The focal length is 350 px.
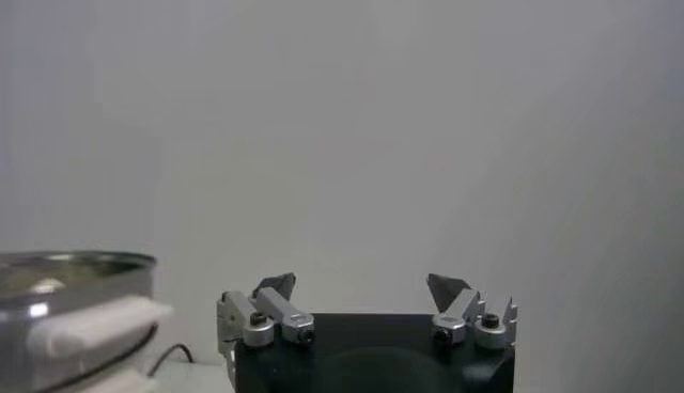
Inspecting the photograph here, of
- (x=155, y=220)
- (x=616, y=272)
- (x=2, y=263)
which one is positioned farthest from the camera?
(x=155, y=220)

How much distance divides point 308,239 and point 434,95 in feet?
1.045

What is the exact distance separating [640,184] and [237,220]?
64.9 centimetres

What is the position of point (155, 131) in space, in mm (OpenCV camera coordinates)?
(-357, -124, 652)

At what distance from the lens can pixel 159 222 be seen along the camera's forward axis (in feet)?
2.136

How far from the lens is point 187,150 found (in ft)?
2.098

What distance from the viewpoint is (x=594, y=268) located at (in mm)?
533

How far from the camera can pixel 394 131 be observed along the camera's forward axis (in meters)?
0.579

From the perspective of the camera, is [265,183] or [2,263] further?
[265,183]

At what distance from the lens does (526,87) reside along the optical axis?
21.66 inches

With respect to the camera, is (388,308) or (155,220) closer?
(388,308)

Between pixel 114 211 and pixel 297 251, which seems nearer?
pixel 297 251

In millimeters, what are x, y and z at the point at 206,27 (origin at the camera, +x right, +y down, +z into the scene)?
(-253, -311, 633)

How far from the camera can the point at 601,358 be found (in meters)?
0.530

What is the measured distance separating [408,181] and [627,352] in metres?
0.419

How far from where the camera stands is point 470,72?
562mm

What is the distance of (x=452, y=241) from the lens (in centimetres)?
56.4

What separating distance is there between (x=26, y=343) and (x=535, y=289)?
600 mm

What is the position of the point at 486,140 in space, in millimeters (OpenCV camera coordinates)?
(225, -92, 558)

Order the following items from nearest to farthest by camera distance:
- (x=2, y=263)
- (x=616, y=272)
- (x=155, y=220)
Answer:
1. (x=2, y=263)
2. (x=616, y=272)
3. (x=155, y=220)

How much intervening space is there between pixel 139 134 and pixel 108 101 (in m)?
0.096

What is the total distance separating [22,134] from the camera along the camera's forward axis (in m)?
0.714

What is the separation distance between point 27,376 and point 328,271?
40.4cm
